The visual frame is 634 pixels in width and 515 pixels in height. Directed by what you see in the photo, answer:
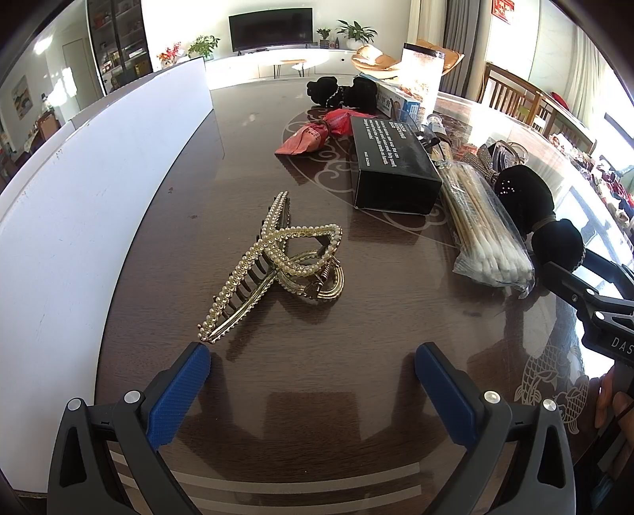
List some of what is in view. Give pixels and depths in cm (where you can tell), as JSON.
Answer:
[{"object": "red packet", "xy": [317, 133], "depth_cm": 18.8}, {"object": "white board", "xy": [79, 198]}, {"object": "black box", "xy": [390, 163], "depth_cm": 13.9}]

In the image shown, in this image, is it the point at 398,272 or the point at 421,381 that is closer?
the point at 421,381

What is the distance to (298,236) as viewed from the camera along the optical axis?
0.120 m

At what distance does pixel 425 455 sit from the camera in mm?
82

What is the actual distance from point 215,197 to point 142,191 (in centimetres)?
7.1

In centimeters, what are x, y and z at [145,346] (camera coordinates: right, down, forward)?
(-9.6, 4.3, 11.3)

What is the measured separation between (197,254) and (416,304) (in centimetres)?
13.5

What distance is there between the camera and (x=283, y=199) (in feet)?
0.491

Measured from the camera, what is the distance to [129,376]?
0.336ft

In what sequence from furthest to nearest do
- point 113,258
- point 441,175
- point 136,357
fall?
point 441,175, point 113,258, point 136,357

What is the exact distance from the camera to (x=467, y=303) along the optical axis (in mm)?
123

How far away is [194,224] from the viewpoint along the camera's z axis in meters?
0.158

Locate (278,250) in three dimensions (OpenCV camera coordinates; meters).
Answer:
(-0.015, -0.010, 0.114)

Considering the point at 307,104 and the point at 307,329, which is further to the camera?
the point at 307,104

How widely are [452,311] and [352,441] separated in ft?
0.290

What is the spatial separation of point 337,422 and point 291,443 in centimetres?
2.3

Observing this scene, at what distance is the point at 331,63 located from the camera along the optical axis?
1819 millimetres

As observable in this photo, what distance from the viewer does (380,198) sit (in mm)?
152
